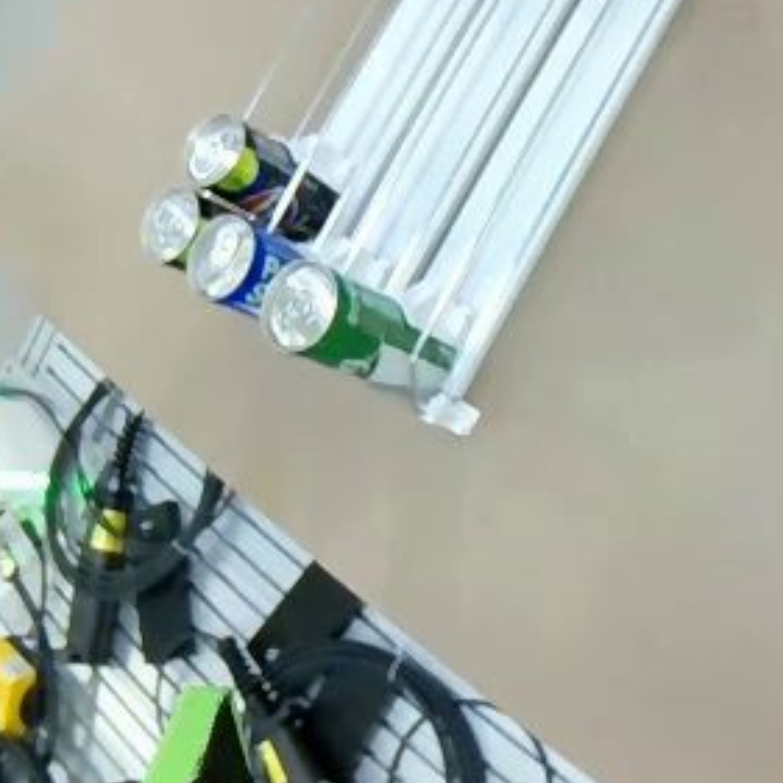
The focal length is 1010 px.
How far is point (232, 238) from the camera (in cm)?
56.2
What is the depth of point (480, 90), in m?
0.68
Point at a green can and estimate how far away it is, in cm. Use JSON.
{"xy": [327, 319], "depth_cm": 52.2}
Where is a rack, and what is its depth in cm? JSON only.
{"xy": [458, 143], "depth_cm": 67.6}
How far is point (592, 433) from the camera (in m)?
0.60
